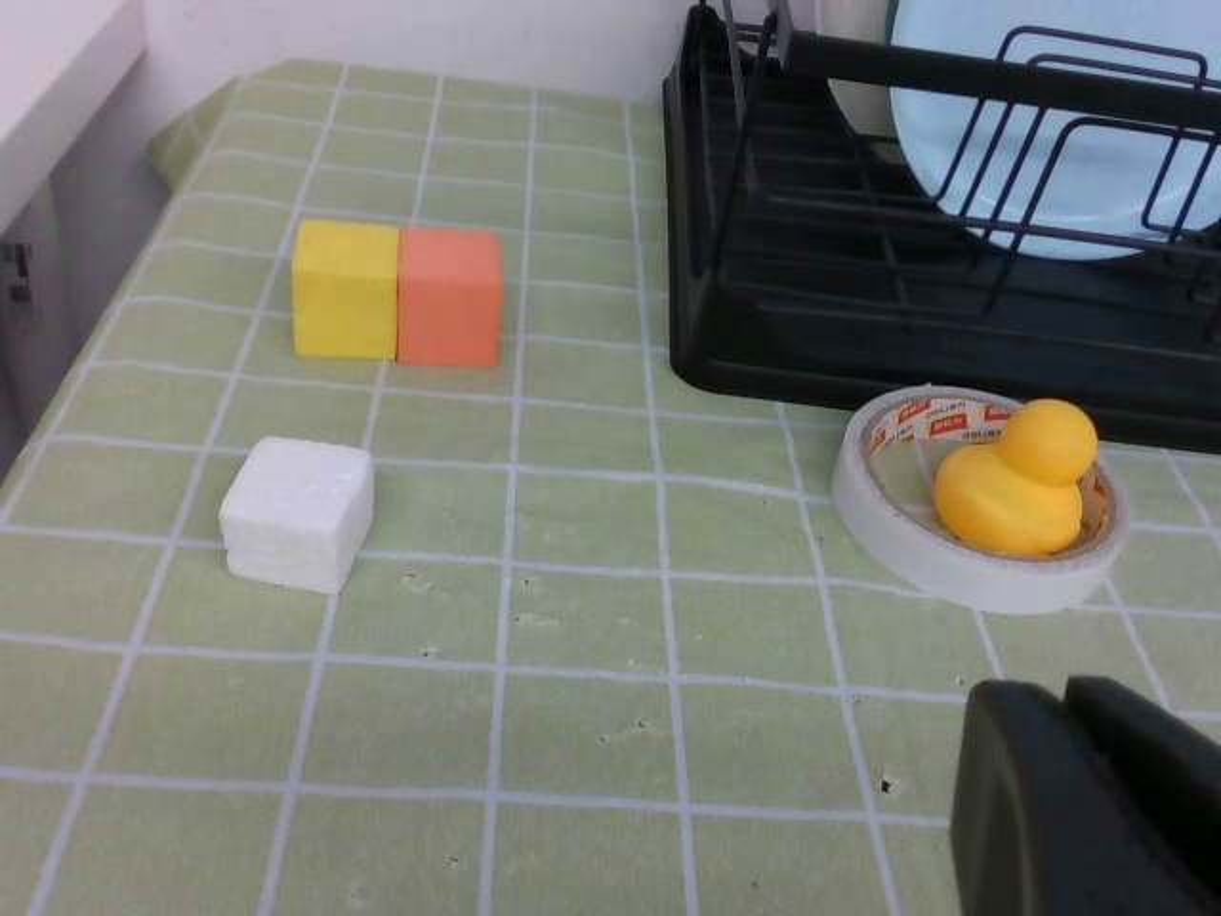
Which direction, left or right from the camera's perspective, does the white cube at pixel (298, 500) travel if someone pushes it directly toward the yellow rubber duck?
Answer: Right.
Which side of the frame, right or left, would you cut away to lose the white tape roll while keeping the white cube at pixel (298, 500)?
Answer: Right.
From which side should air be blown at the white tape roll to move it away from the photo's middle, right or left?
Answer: Left.
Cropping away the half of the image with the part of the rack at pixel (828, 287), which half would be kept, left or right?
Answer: Left.
